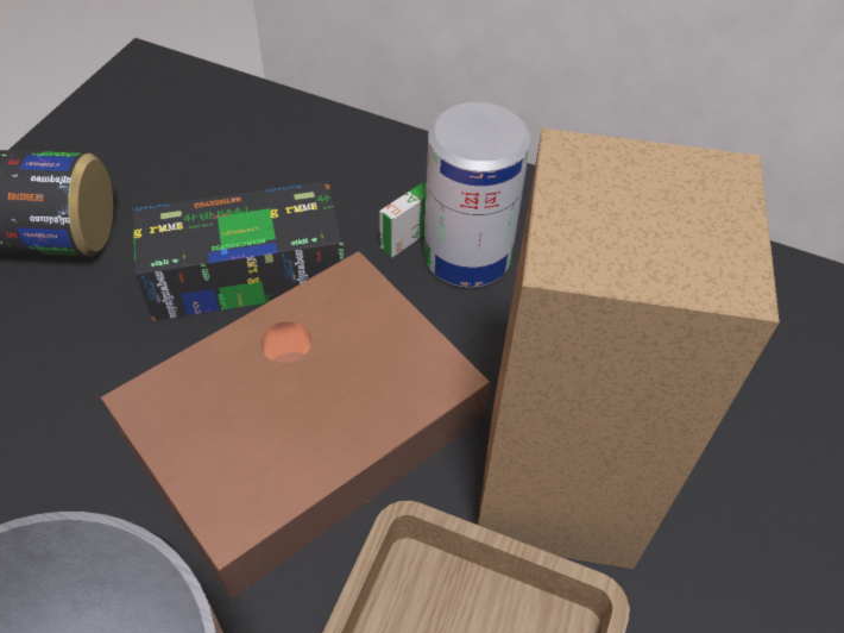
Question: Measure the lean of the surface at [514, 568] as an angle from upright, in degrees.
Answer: 0°

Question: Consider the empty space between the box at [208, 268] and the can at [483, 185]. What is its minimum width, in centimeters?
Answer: 6.2 cm

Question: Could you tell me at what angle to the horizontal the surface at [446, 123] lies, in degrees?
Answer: 0°

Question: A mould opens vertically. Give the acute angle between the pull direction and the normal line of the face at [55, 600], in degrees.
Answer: 89°

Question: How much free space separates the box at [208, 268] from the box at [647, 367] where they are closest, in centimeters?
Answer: 14.5 cm

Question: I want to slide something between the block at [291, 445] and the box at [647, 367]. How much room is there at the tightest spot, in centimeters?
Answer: 0.5 cm

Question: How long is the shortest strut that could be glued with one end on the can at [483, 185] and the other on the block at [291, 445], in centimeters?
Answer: 5.0 cm

